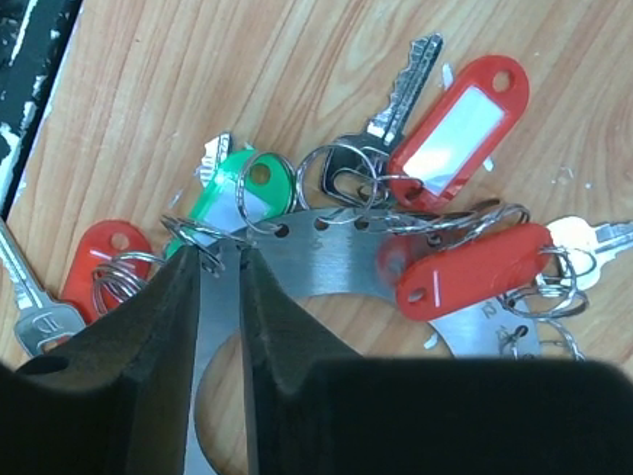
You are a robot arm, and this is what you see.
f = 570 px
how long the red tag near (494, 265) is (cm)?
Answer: 4.8 centimeters.
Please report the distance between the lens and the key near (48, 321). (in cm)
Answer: 17.5 centimeters.
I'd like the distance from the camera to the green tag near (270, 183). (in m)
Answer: 0.160 meters.
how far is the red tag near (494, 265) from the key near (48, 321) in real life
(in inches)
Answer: 5.3 inches.
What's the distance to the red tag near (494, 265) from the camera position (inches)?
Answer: 6.2 inches.
